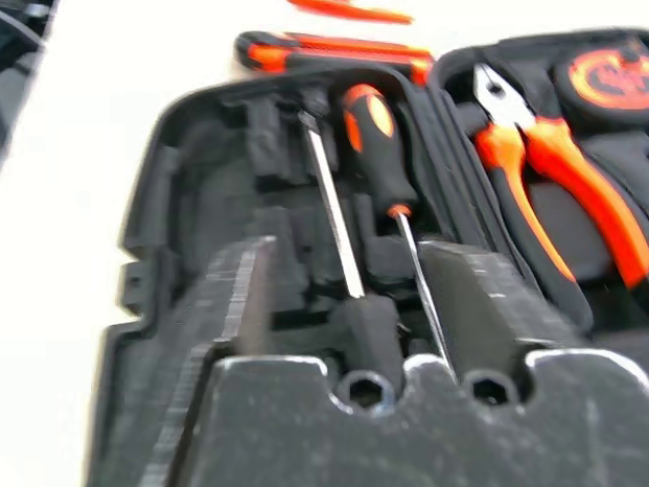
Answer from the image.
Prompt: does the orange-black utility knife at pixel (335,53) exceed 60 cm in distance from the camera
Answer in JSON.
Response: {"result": false}

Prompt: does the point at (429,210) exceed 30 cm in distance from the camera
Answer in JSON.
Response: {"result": false}

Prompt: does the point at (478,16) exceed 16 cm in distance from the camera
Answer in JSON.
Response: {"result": true}

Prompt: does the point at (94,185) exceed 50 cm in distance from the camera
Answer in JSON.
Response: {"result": false}

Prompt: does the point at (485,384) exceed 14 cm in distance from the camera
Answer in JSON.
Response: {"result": false}

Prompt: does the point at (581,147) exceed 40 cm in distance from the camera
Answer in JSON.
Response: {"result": false}

